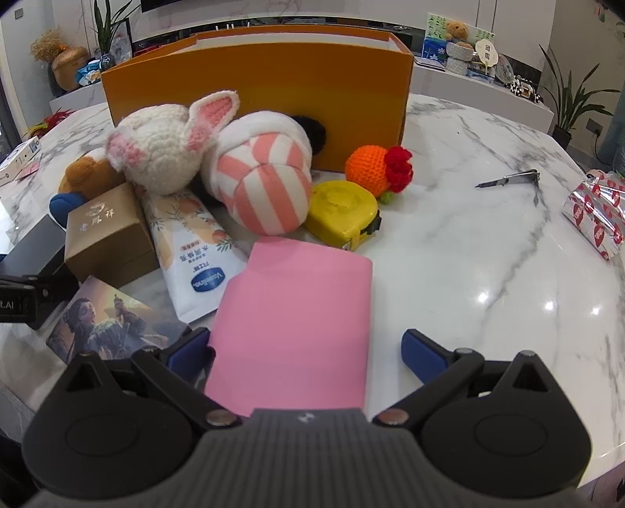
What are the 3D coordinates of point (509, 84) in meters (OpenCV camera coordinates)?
(1.075, -0.952, 1.080)

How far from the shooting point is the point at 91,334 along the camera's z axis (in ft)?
0.385

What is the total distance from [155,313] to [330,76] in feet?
0.648

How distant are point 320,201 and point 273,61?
118 mm

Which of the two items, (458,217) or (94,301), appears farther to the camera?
(458,217)

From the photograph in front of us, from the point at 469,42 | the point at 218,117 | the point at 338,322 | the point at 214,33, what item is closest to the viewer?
the point at 338,322

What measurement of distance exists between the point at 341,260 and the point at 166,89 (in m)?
0.218

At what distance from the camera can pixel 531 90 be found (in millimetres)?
1003

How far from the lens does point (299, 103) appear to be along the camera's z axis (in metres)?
0.207

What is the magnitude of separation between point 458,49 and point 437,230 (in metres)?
1.441

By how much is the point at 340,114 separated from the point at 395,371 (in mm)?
188

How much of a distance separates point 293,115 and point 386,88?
3.04 inches

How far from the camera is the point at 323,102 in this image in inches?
8.00

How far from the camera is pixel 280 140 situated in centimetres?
15.7

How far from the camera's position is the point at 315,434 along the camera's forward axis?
49mm

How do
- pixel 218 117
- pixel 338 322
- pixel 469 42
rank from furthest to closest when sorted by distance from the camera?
pixel 469 42 → pixel 218 117 → pixel 338 322

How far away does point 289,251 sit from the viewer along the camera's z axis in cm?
15.8

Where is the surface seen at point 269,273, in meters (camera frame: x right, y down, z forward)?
(-0.022, 0.007, 0.149)

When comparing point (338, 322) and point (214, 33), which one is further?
point (214, 33)

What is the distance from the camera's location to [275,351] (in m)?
0.112

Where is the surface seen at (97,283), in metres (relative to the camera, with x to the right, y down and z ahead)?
(-0.126, 0.014, 0.138)

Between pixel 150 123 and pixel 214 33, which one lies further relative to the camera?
pixel 214 33

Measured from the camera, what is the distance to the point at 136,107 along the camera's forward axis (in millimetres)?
219
